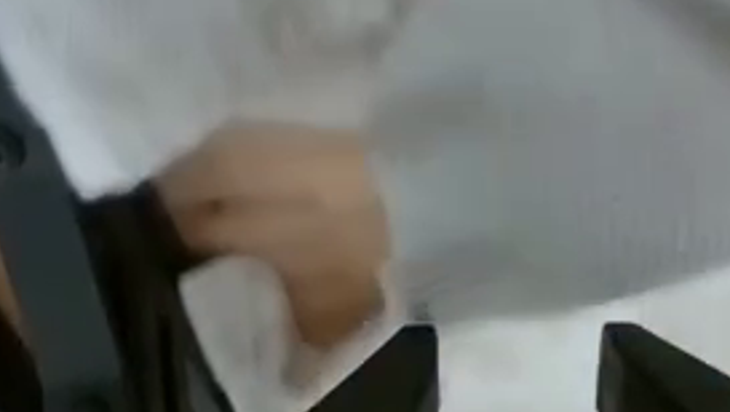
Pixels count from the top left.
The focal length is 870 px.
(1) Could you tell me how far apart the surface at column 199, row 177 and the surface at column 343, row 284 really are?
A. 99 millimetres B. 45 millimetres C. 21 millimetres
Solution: B
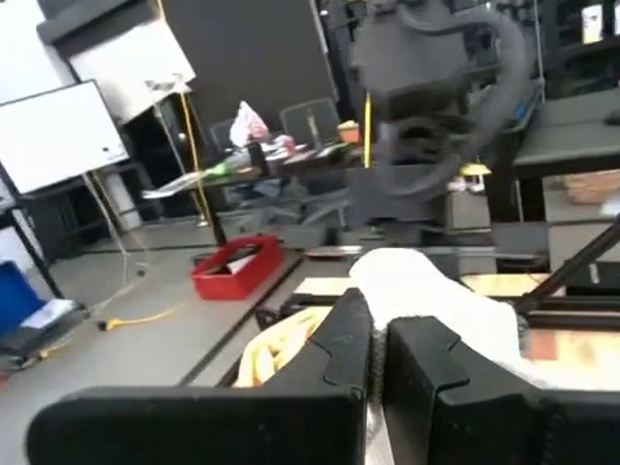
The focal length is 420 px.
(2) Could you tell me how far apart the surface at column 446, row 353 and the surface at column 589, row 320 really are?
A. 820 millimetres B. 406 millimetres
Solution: A
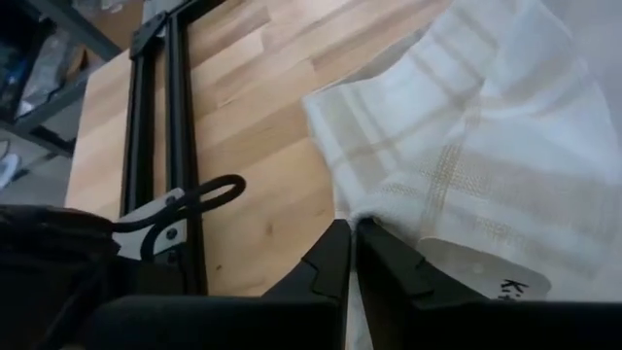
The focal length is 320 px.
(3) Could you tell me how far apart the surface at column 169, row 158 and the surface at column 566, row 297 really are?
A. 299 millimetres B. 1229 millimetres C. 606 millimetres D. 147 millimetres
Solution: A
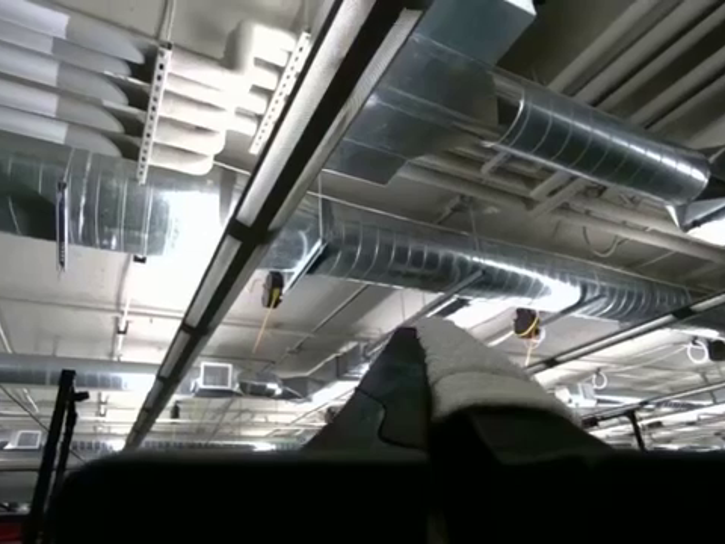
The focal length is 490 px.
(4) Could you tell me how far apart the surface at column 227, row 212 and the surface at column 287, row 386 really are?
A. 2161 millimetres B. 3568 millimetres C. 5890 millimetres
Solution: B
